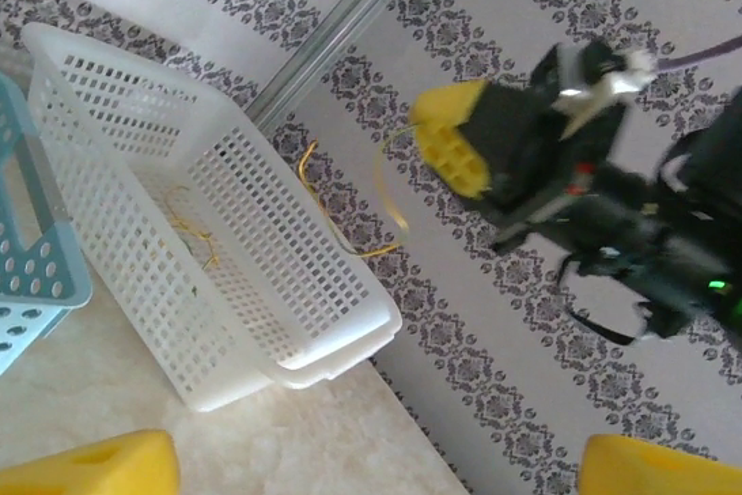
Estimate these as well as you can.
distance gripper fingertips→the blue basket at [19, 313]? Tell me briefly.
The Euclidean distance from the gripper fingertips to the blue basket at [19, 313] is 9.9 inches.

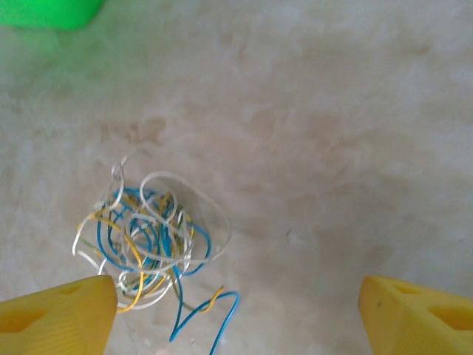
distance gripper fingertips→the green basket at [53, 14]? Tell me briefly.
The Euclidean distance from the gripper fingertips to the green basket at [53, 14] is 14.7 inches.

